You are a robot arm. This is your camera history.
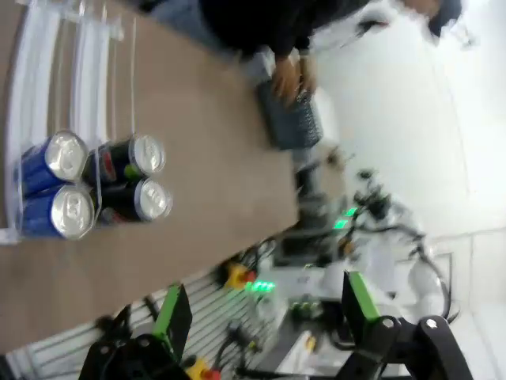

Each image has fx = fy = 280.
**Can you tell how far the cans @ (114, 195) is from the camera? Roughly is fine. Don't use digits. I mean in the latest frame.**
Thirty-four centimetres

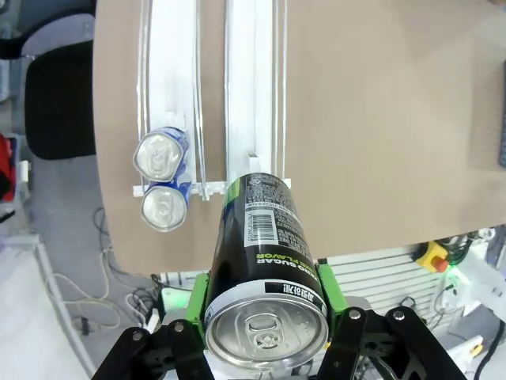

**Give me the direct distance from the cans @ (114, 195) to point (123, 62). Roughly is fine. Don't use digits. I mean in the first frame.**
Thirty centimetres

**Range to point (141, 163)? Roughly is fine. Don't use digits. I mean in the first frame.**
Thirty-two centimetres

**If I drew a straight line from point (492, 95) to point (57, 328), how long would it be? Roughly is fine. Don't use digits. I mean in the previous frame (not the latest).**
Five hundred twenty-four centimetres

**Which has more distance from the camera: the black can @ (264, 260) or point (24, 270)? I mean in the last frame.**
Point (24, 270)

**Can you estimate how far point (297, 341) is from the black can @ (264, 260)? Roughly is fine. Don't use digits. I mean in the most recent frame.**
Four centimetres

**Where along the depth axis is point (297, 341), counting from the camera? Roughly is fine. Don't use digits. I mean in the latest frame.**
Eleven centimetres

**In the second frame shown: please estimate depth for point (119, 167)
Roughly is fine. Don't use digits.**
Forty-one centimetres

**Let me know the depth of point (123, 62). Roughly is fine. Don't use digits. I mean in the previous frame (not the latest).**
Forty-six centimetres

